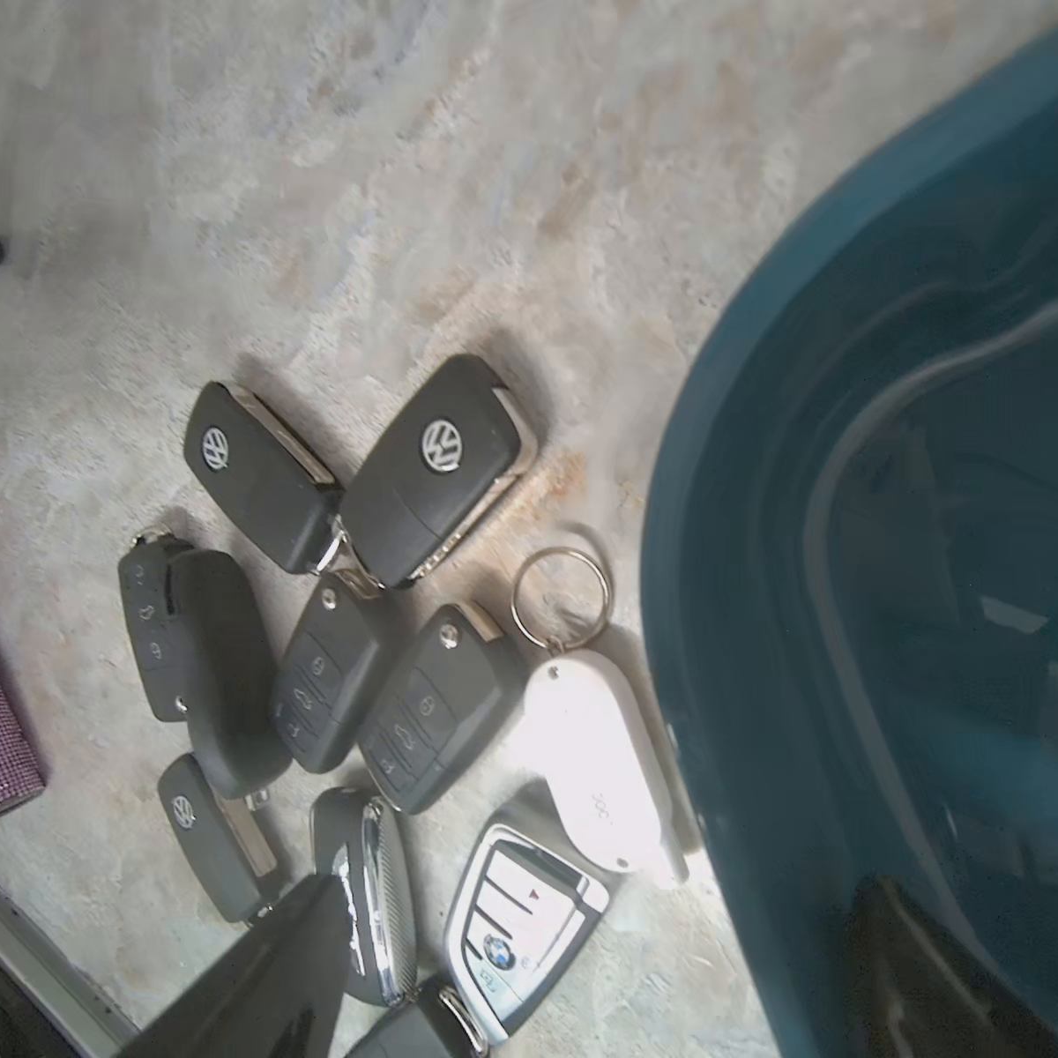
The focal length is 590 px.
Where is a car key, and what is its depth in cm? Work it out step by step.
Position in the image: (455, 685)
Endpoints: (392, 672), (486, 745)
Size in the image = sqrt((486 - 392)**2 + (745 - 672)**2) = 119 px
Real size ~ 3.5 cm
Depth = focal length * real size / size in the image = 590 * 3.5 / 119 = 17.4 cm
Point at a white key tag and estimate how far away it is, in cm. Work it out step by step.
Position in the image: (602, 769)
Endpoints: (535, 738), (638, 709)
Size in the image = sqrt((638 - 535)**2 + (738 - 709)**2) = 107 px
Real size ~ 3.0 cm
Depth = focal length * real size / size in the image = 590 * 3.0 / 107 = 16.5 cm
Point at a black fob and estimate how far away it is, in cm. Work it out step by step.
Position in the image: (455, 446)
Endpoints: (385, 430), (480, 517)
Size in the image = sqrt((480 - 385)**2 + (517 - 430)**2) = 129 px
Real size ~ 3.6 cm
Depth = focal length * real size / size in the image = 590 * 3.6 / 129 = 16.5 cm
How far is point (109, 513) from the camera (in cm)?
26.5
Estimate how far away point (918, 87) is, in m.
0.116
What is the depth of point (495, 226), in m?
0.162
